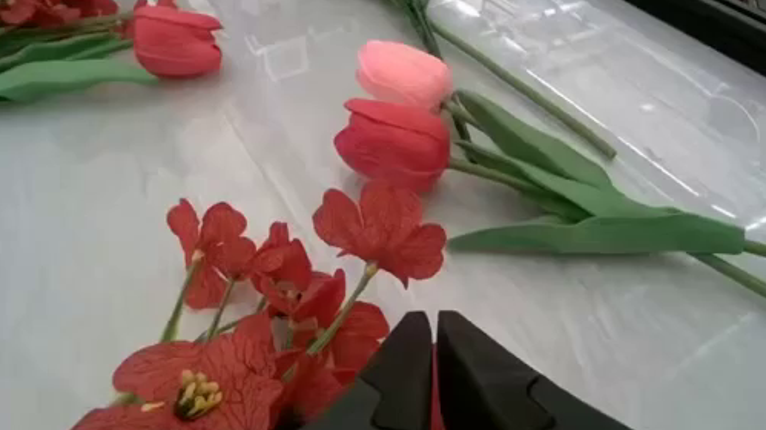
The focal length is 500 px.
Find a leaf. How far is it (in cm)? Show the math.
Position in the image: (688, 232)
Opposite edges: (462, 235), (743, 232)
Apparent size = √((743 - 462)² + (235 - 232)²) = 281 px
Real size ≈ 10.1 cm
Distance = focal length × real size / apparent size = 500 × 10.1 / 281 = 18.0 cm
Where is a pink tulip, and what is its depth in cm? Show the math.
Position in the image: (404, 77)
Opposite edges: (359, 65), (451, 84)
Apparent size = √((451 - 359)² + (84 - 65)²) = 94 px
Real size ≈ 4.6 cm
Distance = focal length × real size / apparent size = 500 × 4.6 / 94 = 24.5 cm
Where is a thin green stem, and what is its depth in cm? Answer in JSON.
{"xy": [180, 303], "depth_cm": 16.3}
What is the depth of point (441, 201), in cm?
20.6
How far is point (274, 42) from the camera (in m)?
0.29
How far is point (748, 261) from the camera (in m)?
0.19
